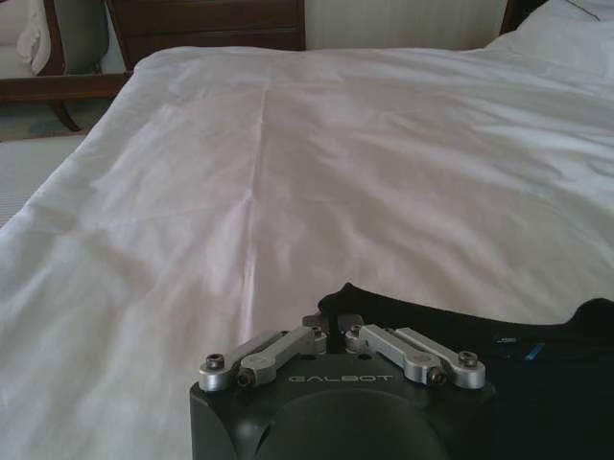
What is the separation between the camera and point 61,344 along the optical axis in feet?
0.89

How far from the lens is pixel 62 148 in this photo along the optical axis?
3.186 feet

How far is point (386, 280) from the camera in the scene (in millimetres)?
318

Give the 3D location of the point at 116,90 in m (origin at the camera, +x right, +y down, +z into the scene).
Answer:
(-0.528, -0.399, 1.032)

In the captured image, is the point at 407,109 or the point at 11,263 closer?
the point at 11,263

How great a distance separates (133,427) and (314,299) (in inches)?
5.76

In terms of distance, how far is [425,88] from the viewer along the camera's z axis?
0.73 meters

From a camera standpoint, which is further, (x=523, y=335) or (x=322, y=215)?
(x=322, y=215)

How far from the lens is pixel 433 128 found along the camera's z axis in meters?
0.57

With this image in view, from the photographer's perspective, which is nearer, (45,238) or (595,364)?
(595,364)

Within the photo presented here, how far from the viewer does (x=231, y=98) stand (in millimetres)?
696

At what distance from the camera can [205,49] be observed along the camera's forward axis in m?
1.04

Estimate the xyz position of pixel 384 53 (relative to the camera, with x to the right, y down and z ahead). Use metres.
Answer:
(0.203, -0.490, 1.009)

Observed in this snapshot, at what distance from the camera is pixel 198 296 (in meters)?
0.30

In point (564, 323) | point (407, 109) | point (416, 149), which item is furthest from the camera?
point (407, 109)

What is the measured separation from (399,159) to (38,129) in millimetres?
2551

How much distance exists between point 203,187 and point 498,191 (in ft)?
1.11

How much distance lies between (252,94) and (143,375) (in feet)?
1.92

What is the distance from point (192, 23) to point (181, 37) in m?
0.10

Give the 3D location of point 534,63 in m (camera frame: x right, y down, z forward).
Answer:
(0.567, -0.431, 0.940)

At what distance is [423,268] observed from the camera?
0.33m

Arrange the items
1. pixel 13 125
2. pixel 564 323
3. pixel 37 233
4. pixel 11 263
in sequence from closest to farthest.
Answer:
pixel 564 323, pixel 11 263, pixel 37 233, pixel 13 125

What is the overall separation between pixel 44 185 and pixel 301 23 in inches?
86.36
